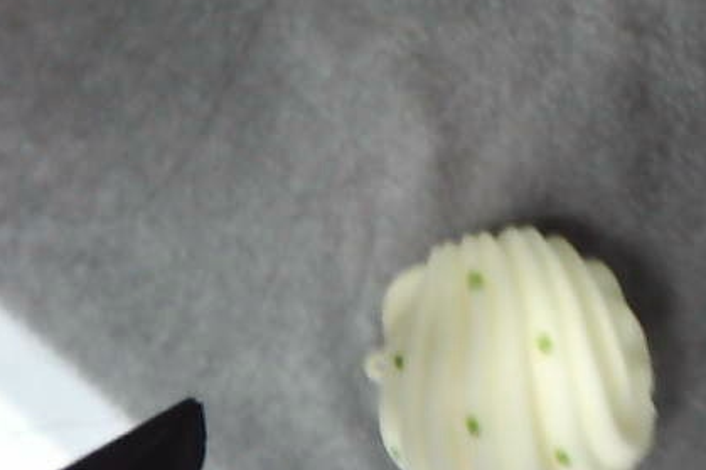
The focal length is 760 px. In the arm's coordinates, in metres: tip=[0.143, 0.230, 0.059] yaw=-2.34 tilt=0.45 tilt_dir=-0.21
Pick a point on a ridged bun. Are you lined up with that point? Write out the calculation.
Ridged bun: at (519, 381)
Going straight down, the gripper lands at: (486, 407)
Error right in the picture: about 0.005 m
Error up in the picture: about 0.005 m
Picture right, in the arm's axes = (cos(yaw), sin(yaw)) = (cos(-2.34), sin(-2.34)) = (-0.696, -0.718)
Picture up, in the arm's axes = (-sin(yaw), cos(yaw)) = (0.718, -0.696)
Move = error right * picture right + error up * picture up = 0.005 * (-0.696, -0.718) + 0.005 * (0.718, -0.696) = (0.000, -0.007) m
Target = tip + move = (0.143, 0.230) + (0.000, -0.007) = (0.143, 0.223) m
Distance to move = sqrt(0.000^2 + (-0.007)^2) = 0.007 m
Lined up (within 0.02 m)? 0.007 < 0.02, so yes
